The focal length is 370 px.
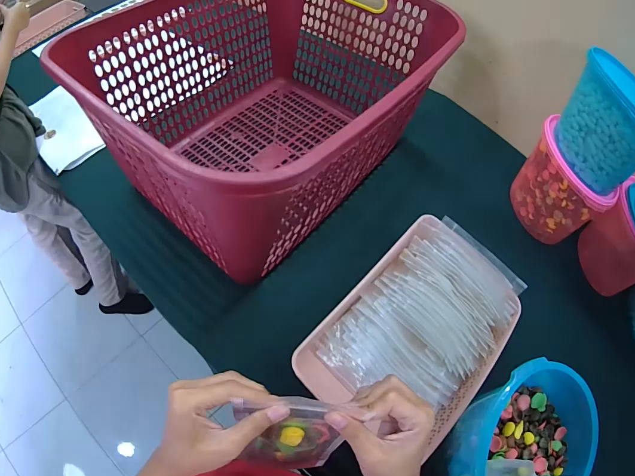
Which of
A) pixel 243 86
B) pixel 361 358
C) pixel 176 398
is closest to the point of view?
pixel 176 398

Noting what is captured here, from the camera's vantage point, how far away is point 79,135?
2.132 ft

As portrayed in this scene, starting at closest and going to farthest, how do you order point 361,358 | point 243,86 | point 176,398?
1. point 176,398
2. point 361,358
3. point 243,86

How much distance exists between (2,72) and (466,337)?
91.4 centimetres

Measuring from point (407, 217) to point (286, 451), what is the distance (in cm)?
40.9

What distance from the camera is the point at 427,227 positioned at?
0.533 meters

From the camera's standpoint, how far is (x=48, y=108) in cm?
67.7

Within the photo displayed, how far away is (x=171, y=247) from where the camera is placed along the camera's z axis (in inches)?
21.29

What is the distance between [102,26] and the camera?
409 millimetres

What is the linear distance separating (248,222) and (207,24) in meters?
0.445

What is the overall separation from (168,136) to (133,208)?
171mm

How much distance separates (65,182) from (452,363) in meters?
0.758

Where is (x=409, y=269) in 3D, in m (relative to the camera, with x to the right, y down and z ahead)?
(0.134, 0.044, 0.513)

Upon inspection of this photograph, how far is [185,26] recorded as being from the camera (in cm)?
53.1

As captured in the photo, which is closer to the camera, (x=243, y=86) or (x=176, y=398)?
(x=176, y=398)

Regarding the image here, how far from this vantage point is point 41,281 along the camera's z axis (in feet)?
4.036

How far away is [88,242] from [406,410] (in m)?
1.066

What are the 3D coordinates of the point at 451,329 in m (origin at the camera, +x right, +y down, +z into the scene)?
(0.195, 0.126, 0.485)

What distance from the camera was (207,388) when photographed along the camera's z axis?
0.748 ft

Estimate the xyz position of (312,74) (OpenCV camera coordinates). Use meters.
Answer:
(0.004, -0.364, 0.767)

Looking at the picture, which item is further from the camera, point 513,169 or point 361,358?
point 513,169

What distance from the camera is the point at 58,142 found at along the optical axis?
2.083ft

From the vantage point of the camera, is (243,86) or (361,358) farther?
(243,86)
